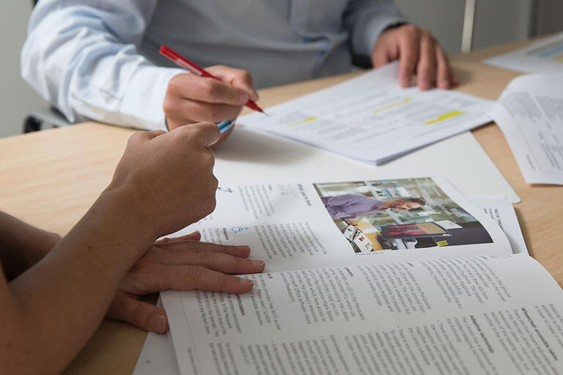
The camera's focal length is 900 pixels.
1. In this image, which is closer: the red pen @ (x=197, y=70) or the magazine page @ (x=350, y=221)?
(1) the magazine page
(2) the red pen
1
